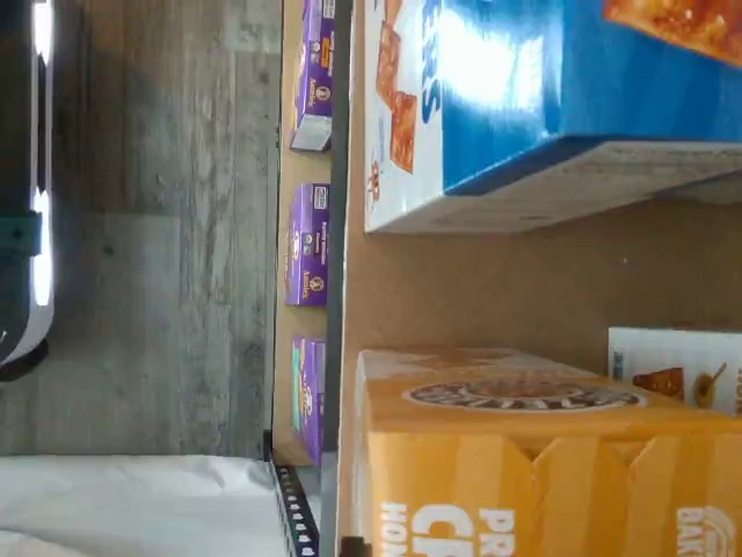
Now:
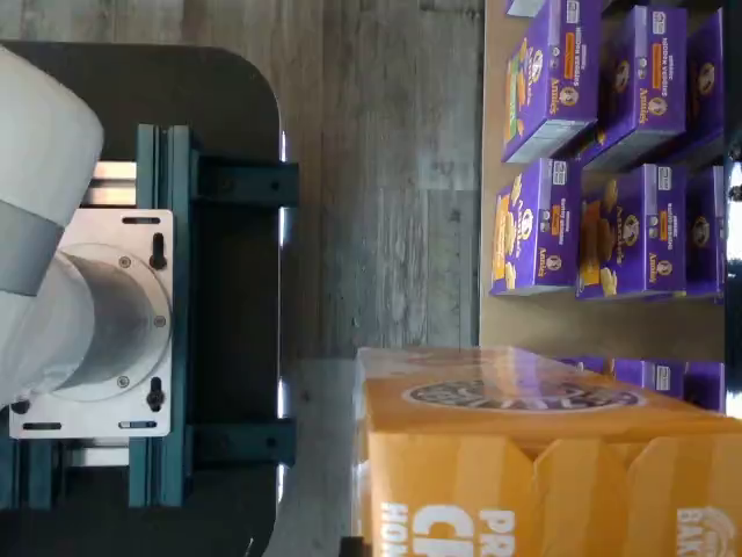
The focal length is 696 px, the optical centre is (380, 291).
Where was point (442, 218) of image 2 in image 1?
[250, 80]
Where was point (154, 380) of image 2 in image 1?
out of view
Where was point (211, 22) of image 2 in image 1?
out of view
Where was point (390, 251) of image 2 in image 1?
[196, 108]
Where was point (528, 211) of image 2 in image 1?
[303, 45]
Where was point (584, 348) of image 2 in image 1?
hidden
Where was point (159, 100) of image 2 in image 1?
out of view
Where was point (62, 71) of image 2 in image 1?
out of view
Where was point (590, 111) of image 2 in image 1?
out of view
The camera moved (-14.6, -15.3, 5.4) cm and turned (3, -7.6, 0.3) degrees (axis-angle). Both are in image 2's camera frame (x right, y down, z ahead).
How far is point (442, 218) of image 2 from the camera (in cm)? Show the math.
In image 1: (250, 80)
Lens distortion: small
With the camera's turn undone = (250, 80) rotated by (-3, 7.6, -0.3) degrees = (344, 123)
Shift in x = 344 − 442 = -98 px
Pixels from centre = 344 − 380 = -36 px
Depth = (focal length × move right − pixels from centre × move ahead) ÷ shift = (696 × (-14.6) − (-36) × 5.4) ÷ (-98) = (-10161.6 − (-194.4)) ÷ (-98) = -9967.2 ÷ (-98) = 101.7 cm
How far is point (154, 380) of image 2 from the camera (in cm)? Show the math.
In image 1: out of view, so can't triangulate
Depth by eye ≈ 58.1 cm
